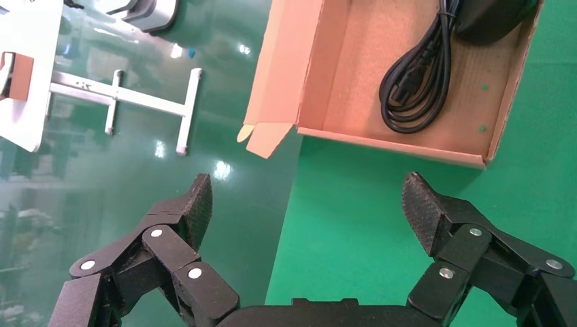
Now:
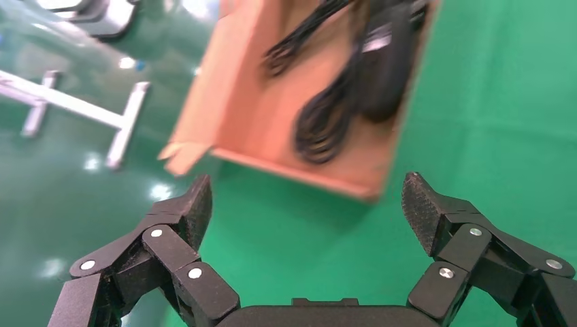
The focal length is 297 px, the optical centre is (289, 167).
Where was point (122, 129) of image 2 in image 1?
[186, 116]
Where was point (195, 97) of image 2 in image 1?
[262, 76]
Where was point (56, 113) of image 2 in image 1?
[124, 109]
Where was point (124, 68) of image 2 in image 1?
[177, 57]
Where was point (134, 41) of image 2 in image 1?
[182, 29]
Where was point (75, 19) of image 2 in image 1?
[128, 18]
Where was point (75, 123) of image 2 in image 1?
[142, 116]
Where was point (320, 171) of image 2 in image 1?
[412, 140]
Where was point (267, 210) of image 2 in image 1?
[356, 185]
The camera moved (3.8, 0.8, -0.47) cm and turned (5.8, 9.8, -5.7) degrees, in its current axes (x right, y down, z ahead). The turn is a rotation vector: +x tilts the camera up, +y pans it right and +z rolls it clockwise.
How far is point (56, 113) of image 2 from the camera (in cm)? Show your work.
Match in image 1: (124, 109)
Lens distortion: small
With the camera's turn undone = (124, 109) rotated by (-5.8, -9.8, 5.7) degrees = (60, 114)
Disparity in x = 60 - 56 = 4 px, too small to triangulate
Depth ≈ 160.9 cm
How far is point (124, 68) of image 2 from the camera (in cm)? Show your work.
Match in image 1: (177, 57)
Lens distortion: small
With the camera's turn undone = (177, 57) rotated by (-5.8, -9.8, 5.7) degrees = (131, 69)
Disparity in x = 131 - 124 = 7 px, too small to triangulate
Depth ≈ 144.7 cm
